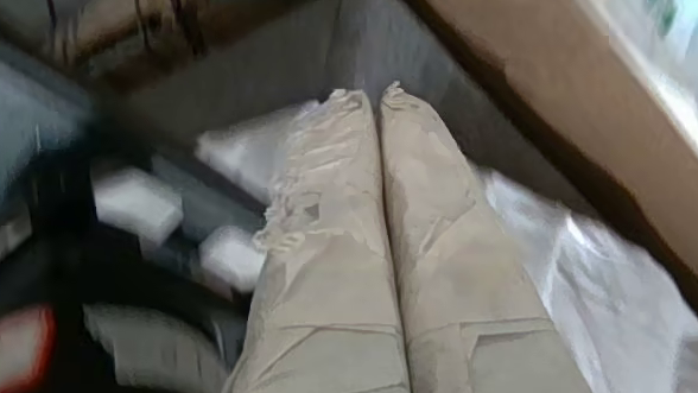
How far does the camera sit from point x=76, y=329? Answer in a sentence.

Its depth is about 21.1 cm.

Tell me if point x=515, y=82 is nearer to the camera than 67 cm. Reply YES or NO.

NO

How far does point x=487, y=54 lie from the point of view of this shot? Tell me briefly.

Looks like 107.3 cm.

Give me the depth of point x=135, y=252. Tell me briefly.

24.6 cm.

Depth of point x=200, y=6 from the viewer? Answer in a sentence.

Its depth is about 108.7 cm.

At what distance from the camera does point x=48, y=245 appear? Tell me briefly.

23.2 cm or so.

